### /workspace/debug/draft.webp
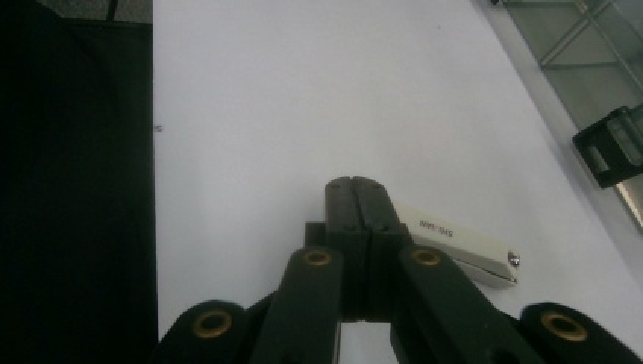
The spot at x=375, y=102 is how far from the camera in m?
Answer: 0.148
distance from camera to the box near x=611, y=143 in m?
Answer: 0.137
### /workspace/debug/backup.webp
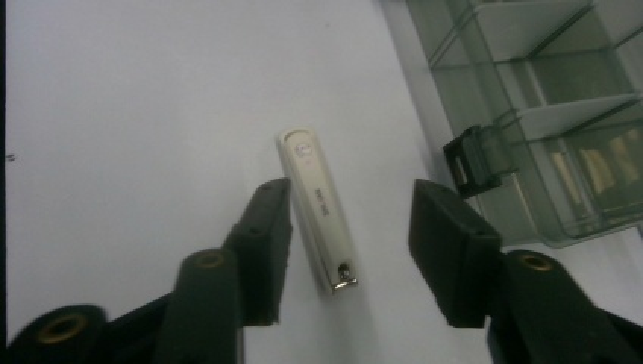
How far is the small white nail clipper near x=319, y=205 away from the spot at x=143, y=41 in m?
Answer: 0.110
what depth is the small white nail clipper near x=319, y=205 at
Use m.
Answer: 0.136
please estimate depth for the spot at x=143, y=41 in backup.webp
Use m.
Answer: 0.149
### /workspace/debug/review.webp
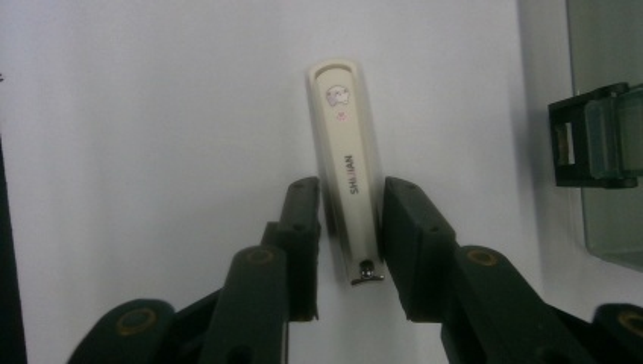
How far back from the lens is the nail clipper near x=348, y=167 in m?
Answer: 0.100
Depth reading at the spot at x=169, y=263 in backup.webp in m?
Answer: 0.127
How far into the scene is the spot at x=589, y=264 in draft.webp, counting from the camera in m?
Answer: 0.132
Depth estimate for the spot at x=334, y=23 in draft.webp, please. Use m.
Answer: 0.165
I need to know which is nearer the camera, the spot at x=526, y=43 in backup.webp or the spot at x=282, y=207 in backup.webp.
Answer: spot at x=282, y=207 in backup.webp
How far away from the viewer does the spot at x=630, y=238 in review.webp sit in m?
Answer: 0.090
